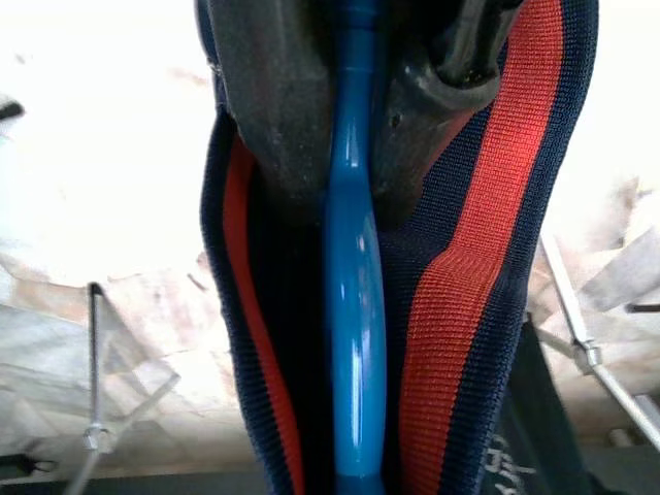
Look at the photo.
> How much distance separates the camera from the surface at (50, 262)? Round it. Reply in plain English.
That's 102 centimeters.
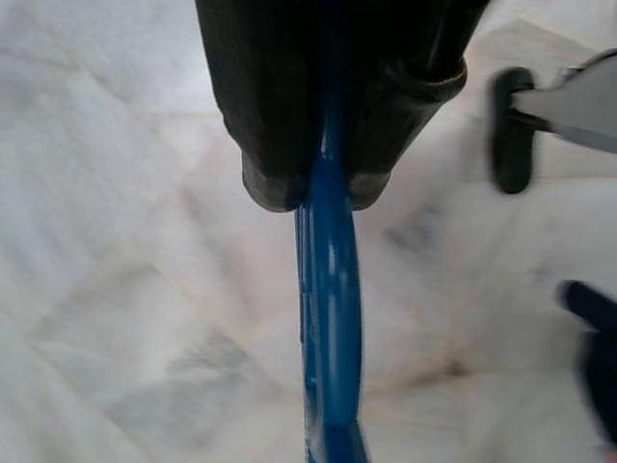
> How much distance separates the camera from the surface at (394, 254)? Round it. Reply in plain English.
That's 60 centimeters.
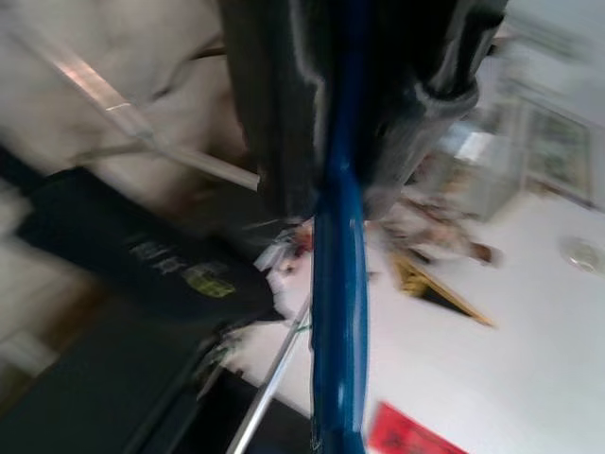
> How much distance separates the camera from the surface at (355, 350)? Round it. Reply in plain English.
That's 7 centimeters.
